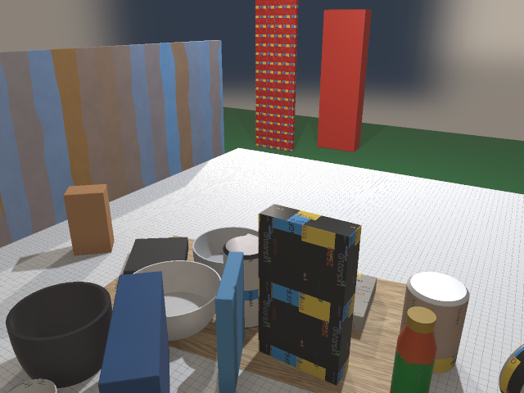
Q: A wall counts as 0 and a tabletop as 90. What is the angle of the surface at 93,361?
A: 12 degrees
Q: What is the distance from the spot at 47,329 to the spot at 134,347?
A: 25.5 cm
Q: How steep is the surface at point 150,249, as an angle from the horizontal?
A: 0 degrees
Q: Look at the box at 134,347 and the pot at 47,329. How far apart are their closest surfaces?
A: 1.8 cm
